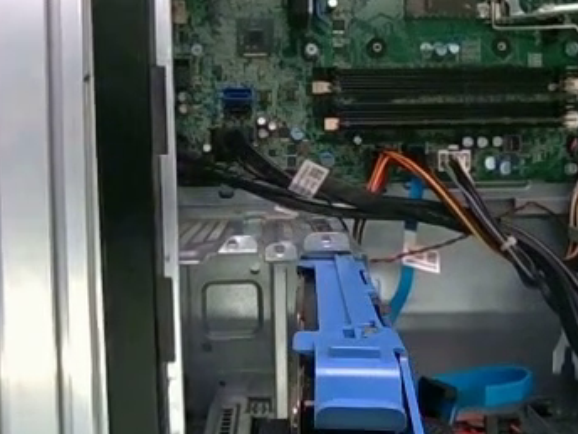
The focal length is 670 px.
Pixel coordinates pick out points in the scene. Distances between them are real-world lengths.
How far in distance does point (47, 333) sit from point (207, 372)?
102 mm

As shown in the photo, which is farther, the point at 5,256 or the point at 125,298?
the point at 5,256

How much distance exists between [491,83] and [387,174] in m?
0.09

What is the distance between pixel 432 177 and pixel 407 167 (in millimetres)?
15

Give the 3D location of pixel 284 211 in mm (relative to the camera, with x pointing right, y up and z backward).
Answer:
(-2, 3, -372)

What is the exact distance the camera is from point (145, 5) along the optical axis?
0.23 m

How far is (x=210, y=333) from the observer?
415 mm

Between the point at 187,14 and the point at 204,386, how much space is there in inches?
8.82

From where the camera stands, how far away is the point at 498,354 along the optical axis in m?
0.43

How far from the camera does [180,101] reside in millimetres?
381

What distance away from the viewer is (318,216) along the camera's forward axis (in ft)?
1.15

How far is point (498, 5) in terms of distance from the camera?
0.38 meters

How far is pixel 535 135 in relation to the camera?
0.40m

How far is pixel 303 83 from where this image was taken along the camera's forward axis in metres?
0.39

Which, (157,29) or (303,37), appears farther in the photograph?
(303,37)

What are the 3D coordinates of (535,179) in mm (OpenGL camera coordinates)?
(151, 23, -404)

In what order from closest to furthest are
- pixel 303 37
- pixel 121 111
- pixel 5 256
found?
pixel 121 111
pixel 303 37
pixel 5 256

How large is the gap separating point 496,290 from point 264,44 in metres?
0.21

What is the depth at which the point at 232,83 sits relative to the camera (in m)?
0.39

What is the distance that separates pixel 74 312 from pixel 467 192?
247 millimetres

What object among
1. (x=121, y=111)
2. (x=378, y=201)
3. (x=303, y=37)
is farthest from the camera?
(x=303, y=37)

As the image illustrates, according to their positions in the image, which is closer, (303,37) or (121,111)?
(121,111)

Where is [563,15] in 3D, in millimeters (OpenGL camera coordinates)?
(161, 118, -381)
